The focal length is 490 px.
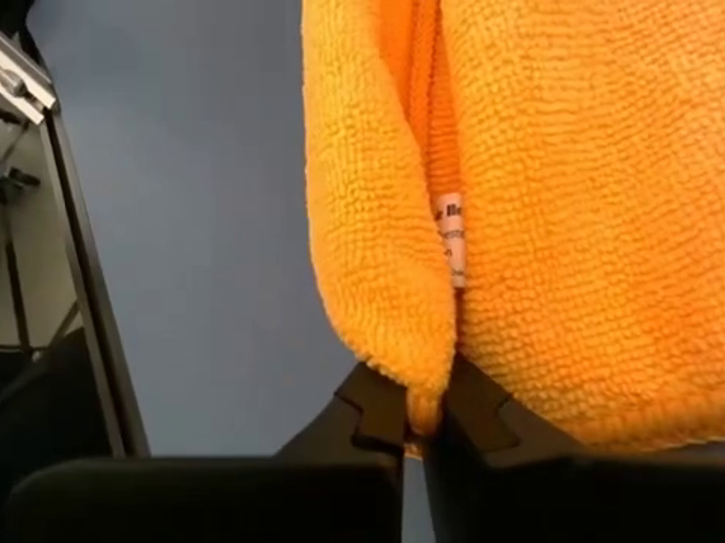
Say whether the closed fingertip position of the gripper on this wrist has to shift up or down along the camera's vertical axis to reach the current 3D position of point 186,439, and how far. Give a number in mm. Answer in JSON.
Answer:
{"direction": "down", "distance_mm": 29}

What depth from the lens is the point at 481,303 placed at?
9.8cm

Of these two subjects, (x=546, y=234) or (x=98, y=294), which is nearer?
(x=546, y=234)

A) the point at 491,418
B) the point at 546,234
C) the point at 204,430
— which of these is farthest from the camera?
the point at 204,430

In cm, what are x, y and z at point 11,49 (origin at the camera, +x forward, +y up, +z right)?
(24.4, 11.2, -17.7)

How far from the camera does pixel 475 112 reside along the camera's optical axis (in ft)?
0.354

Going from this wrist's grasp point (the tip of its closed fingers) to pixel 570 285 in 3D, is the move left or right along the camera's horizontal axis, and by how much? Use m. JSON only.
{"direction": "right", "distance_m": 0.030}

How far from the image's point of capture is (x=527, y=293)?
9.5 cm

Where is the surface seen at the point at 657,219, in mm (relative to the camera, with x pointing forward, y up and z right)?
(91, 10, 55)

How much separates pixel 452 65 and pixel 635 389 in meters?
0.080

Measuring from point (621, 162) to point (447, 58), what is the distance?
0.048m

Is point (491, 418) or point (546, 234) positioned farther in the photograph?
point (546, 234)

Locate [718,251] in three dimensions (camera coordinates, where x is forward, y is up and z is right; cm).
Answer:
(8.4, 0.3, 6.1)

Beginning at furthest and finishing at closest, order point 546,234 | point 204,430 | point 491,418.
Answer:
point 204,430, point 546,234, point 491,418

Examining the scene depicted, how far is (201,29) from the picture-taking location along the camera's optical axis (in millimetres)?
186

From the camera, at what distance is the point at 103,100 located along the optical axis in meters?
0.215

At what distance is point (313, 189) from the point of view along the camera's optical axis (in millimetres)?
96

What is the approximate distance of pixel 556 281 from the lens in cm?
9.4

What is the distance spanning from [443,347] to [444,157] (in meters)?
0.050

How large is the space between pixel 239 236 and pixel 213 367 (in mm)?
39

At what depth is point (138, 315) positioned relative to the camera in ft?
0.537

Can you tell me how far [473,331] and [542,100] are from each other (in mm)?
50

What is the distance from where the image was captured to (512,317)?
94 millimetres

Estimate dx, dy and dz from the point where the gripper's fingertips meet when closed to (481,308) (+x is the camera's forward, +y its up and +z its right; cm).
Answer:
(-1.2, 1.2, 1.4)

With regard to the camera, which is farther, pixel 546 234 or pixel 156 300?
pixel 156 300

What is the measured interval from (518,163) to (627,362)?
44 mm

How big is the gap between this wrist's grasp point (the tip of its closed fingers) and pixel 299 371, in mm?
30
